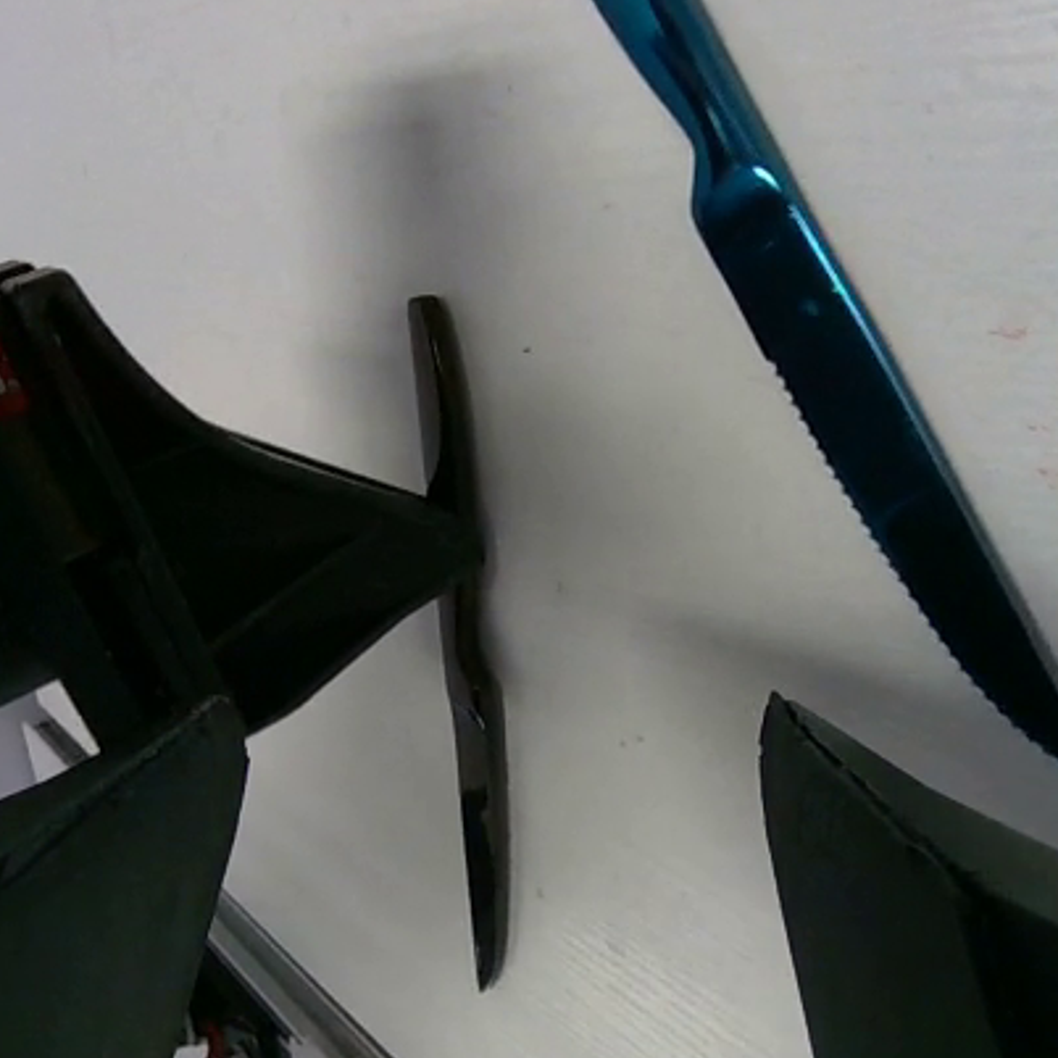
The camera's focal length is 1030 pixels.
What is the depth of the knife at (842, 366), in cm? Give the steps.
Physical span ~ 1.9 cm
Opposite edges: (791, 394), (886, 343)
Apparent span = sqrt((886 - 791)**2 + (394 - 343)**2) = 108 px
Distance = focal length * physical span / apparent span = 1030 * 1.9 / 108 = 18.1 cm
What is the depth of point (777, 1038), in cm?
23.5
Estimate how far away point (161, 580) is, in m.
0.200
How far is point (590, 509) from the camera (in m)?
0.235
